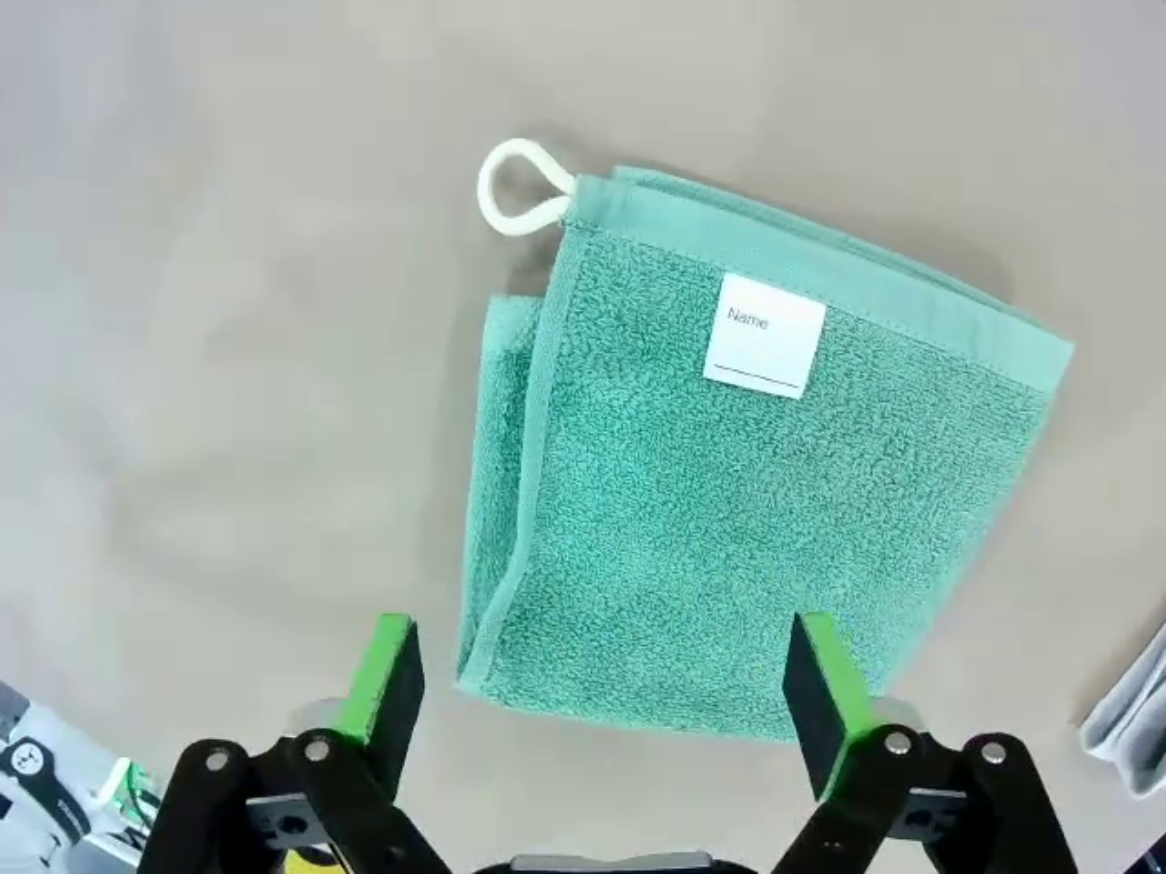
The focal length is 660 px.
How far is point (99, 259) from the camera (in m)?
0.21
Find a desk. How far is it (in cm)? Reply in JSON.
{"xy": [239, 328], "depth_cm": 22.3}
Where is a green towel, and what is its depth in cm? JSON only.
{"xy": [766, 494], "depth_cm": 20.6}
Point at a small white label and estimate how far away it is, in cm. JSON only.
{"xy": [764, 335], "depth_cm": 18.8}
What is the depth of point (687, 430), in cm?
20.1
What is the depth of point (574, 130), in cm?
18.9
